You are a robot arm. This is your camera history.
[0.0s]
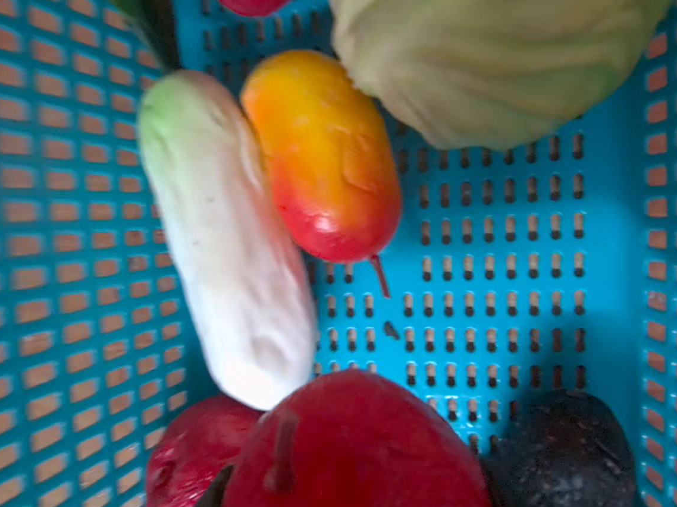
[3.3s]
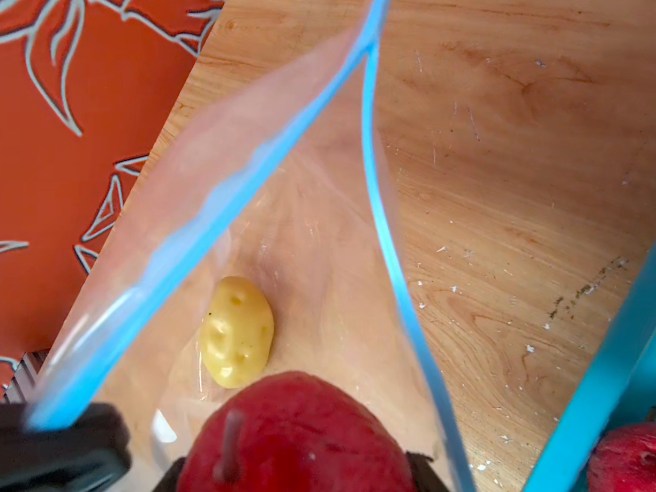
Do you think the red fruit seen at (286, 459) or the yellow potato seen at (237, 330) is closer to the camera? The red fruit
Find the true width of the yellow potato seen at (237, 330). ~6.9 centimetres
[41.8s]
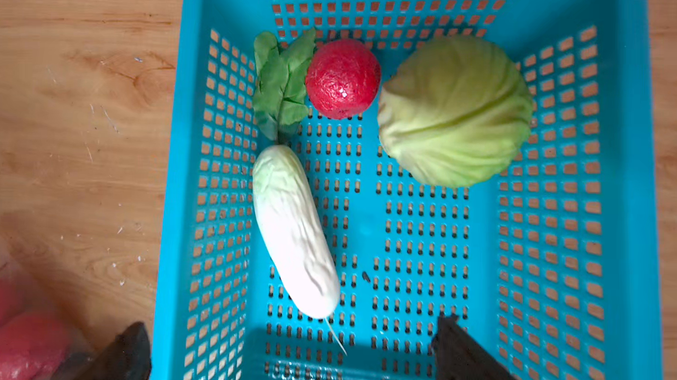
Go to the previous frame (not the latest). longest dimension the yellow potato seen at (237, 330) ~9.7 centimetres
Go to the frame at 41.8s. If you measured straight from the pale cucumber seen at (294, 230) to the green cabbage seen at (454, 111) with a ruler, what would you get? ~13.4 centimetres
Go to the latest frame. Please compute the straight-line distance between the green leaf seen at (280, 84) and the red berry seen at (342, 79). ~5.4 centimetres
